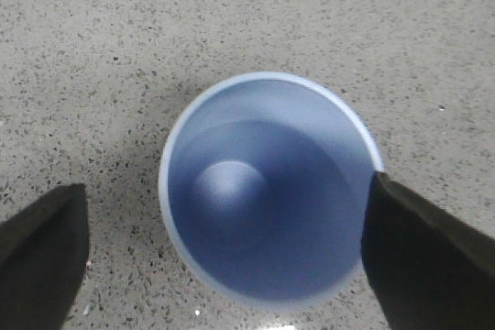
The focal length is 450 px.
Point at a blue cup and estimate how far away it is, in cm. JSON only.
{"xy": [269, 164], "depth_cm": 24.4}
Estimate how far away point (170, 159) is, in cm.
15.1
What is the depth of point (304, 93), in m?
0.171
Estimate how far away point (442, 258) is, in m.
0.079
